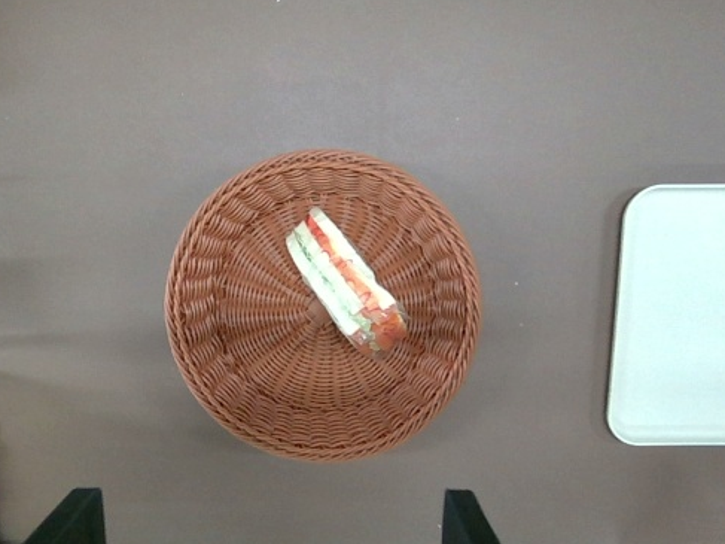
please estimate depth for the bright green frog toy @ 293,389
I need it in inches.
I don't see a bright green frog toy.

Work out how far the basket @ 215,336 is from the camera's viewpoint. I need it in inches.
about 22.4 in

